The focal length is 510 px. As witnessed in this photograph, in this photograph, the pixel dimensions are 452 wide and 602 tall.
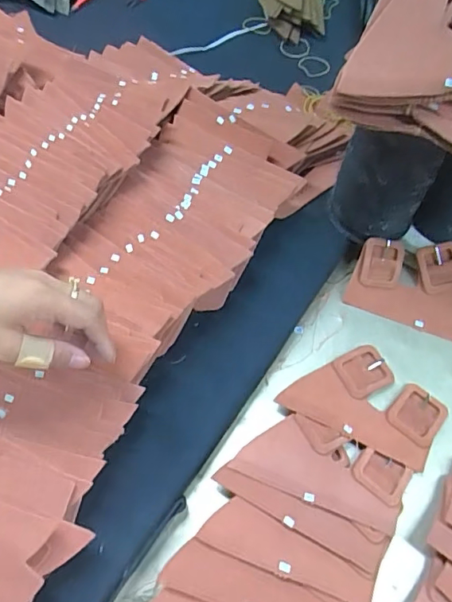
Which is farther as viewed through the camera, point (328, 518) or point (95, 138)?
point (95, 138)

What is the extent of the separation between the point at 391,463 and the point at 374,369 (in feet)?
0.30

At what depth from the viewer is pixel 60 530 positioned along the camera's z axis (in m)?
0.39

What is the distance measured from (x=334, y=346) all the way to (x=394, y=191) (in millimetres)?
169

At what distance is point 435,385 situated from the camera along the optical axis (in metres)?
0.51

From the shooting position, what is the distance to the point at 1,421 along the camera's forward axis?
42.1 cm

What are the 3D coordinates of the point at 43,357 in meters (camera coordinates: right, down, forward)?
(-0.126, 0.039, 0.360)

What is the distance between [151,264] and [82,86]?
0.26 metres

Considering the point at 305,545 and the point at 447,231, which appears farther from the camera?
the point at 447,231

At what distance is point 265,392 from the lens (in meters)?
0.51

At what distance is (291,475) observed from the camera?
45.0cm

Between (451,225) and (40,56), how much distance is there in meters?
0.53

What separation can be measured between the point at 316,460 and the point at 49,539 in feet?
0.73

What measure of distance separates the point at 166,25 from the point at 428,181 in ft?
1.58

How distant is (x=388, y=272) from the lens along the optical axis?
1.797 ft

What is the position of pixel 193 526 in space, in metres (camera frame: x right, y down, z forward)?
(-0.028, 0.196, 0.453)

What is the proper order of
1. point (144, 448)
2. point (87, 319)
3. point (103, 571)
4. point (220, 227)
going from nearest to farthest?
1. point (87, 319)
2. point (103, 571)
3. point (144, 448)
4. point (220, 227)

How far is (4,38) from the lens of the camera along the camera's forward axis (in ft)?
2.04

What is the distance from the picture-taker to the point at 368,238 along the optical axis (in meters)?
0.54

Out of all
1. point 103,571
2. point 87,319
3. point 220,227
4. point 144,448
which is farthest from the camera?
point 220,227

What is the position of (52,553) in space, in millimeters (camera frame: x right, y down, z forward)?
(-125, 182, 382)

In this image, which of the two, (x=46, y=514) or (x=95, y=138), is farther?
(x=95, y=138)

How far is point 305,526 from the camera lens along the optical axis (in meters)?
0.43
